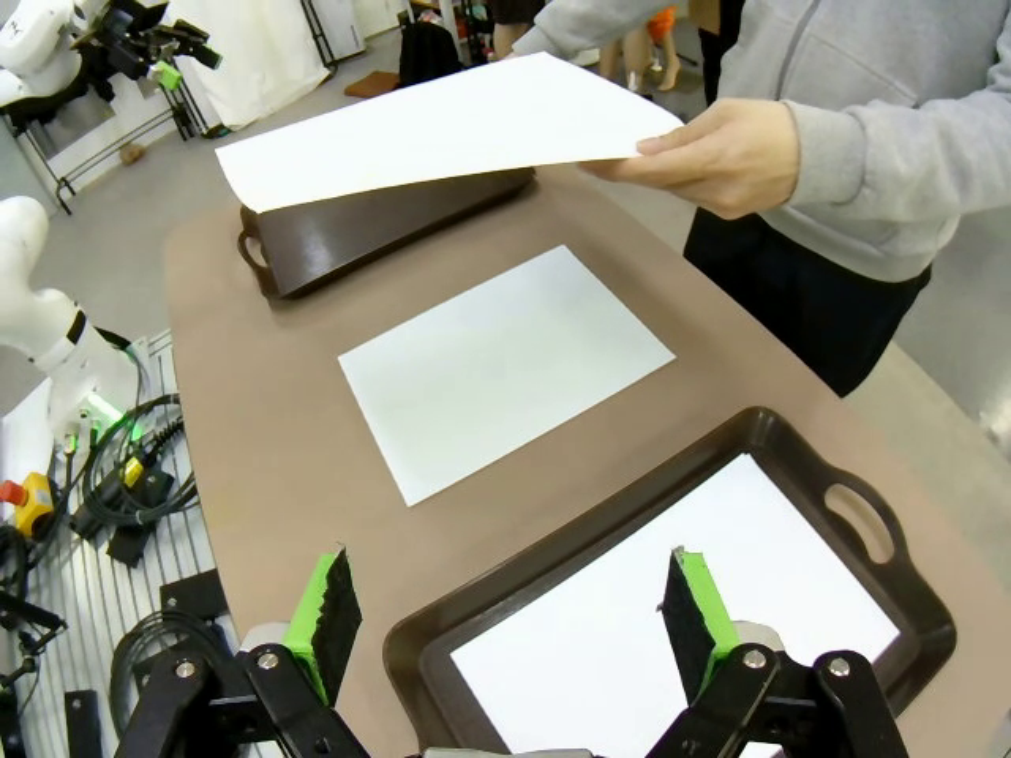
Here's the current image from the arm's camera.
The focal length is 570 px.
Say the depth of the white sheet seen at [577, 671].
a) 0.392 meters
b) 0.827 meters
a
Between the paper sheet seen at [525, 351] and the brown tray seen at [439, 703], which is at greater depth?
a) the brown tray
b) the paper sheet
b
length the paper sheet seen at [525, 351] please
a) 0.147 meters
b) 0.291 meters
b
How far would I have to move to get from the paper sheet seen at [525, 351] to the white sheet seen at [577, 671] in a straight line?
a) 0.515 meters
b) 0.317 meters
b
